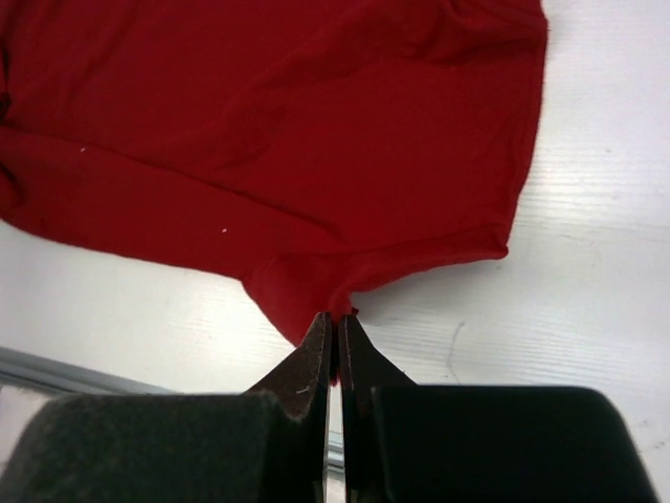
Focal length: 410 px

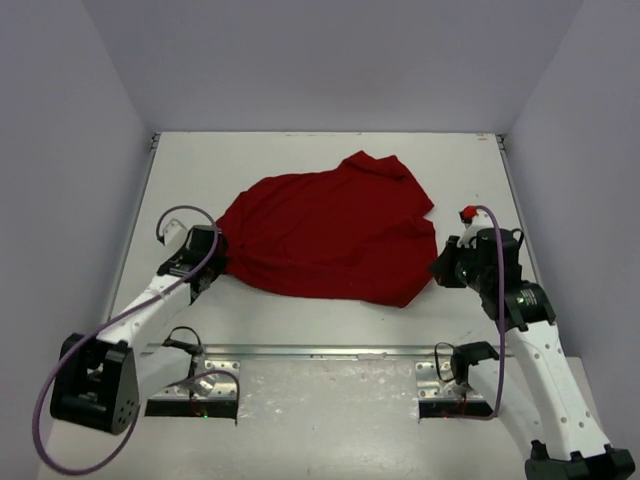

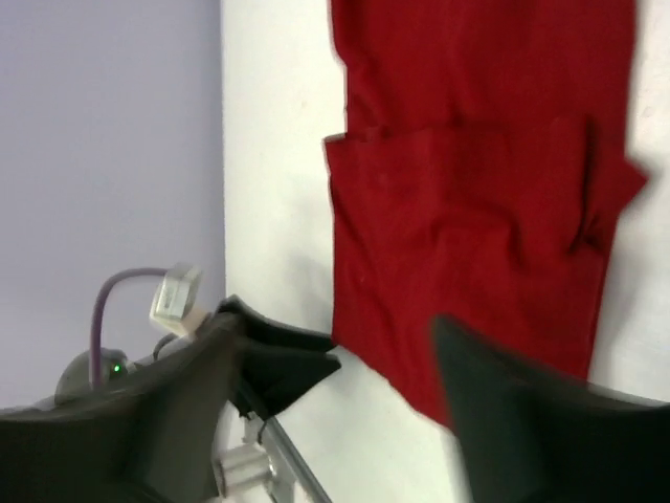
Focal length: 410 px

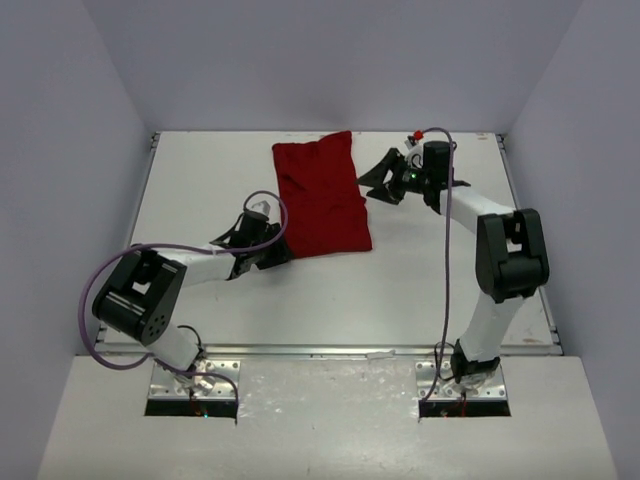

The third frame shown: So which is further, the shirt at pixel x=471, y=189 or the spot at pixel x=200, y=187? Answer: the spot at pixel x=200, y=187
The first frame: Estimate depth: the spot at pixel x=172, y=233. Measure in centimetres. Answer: around 37.6 centimeters
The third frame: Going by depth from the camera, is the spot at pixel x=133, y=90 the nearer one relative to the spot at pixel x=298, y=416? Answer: no
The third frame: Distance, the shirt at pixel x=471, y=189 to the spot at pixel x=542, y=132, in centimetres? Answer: around 4.9 centimeters
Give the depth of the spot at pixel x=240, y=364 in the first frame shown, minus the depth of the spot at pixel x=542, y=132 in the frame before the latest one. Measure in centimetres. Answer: 13.6 centimeters
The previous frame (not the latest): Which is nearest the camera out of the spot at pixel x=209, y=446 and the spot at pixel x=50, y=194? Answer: the spot at pixel x=209, y=446
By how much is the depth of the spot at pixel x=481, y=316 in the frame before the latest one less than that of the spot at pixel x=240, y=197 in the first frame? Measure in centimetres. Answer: 10.0 centimeters
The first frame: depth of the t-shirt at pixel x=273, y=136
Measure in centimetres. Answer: around 34.5 centimeters
